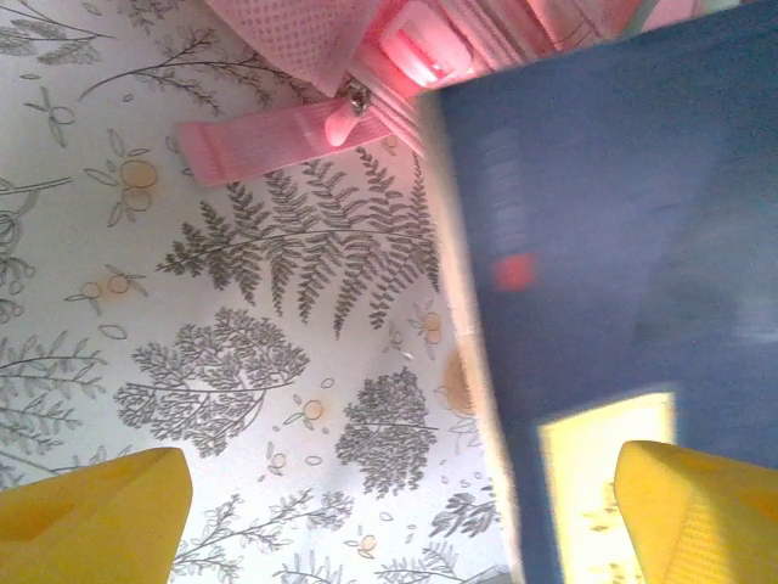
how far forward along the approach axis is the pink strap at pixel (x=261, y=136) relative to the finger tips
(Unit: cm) ~15.2 cm
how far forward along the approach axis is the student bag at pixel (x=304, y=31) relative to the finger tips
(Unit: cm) ~12.6 cm
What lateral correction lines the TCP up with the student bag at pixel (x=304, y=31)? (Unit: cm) left 3.5 cm
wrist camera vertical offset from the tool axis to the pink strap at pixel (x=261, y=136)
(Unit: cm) up 4.2 cm
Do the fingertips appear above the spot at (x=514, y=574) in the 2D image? yes
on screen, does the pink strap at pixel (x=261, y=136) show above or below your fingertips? above
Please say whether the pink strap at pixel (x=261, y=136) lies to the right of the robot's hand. no
